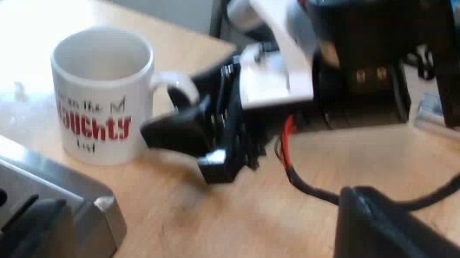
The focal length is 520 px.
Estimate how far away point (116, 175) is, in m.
0.443
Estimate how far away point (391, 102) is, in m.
0.321
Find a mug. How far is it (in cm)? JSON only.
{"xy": [103, 95], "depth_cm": 39.0}
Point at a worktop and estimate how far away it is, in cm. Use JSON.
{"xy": [191, 241], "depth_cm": 40.1}
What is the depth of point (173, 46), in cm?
59.0
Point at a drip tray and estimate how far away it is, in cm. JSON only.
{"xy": [0, 215], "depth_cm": 33.6}
